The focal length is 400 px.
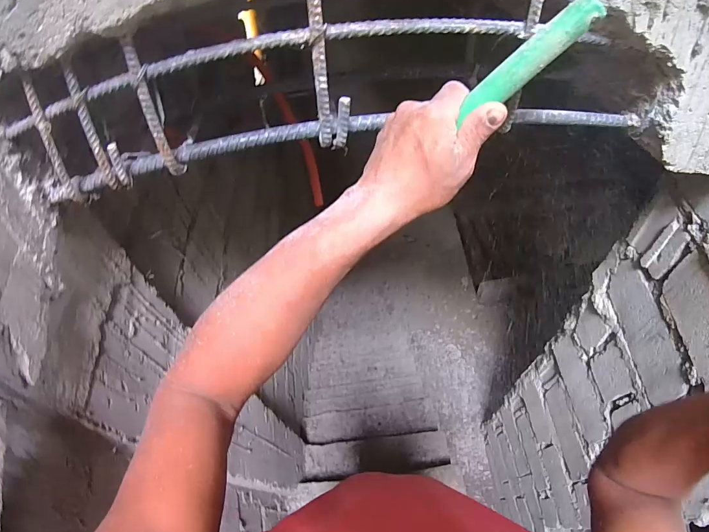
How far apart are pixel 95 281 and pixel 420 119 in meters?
0.492

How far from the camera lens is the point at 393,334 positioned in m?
2.876

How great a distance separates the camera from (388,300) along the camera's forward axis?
125.54 inches

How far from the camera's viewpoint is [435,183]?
0.992 feet

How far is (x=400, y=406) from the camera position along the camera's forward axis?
6.891 feet

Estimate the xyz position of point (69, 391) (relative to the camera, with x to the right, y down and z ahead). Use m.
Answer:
(-0.377, 0.153, 0.400)

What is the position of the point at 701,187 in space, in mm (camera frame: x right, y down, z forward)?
(652, -165, 529)

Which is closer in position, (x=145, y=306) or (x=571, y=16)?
(x=571, y=16)

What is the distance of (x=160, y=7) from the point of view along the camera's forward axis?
229 mm

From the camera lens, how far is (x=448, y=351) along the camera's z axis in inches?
110.46

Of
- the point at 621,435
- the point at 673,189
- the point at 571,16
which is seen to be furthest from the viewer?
the point at 673,189

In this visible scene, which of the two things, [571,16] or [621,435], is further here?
[621,435]

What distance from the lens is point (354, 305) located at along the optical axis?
3.159m

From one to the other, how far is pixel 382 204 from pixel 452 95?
0.355ft

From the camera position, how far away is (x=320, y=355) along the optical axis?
2595mm

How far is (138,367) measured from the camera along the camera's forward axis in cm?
58.2

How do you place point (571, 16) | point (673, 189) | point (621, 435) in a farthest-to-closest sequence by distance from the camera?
point (673, 189) → point (621, 435) → point (571, 16)

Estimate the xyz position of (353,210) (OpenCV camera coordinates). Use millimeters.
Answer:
(-1, -43, 309)

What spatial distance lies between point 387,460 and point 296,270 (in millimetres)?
1661

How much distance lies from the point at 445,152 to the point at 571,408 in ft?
4.236

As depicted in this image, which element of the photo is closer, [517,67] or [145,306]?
[517,67]

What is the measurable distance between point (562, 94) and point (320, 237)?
64.5cm

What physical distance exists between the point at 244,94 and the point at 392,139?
125.6 centimetres
